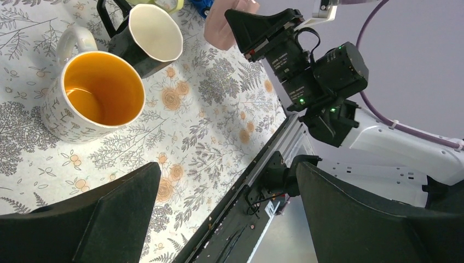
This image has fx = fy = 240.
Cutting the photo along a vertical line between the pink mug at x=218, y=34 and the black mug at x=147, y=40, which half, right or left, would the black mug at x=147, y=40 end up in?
left
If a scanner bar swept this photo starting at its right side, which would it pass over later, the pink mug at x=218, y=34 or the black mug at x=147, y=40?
the black mug
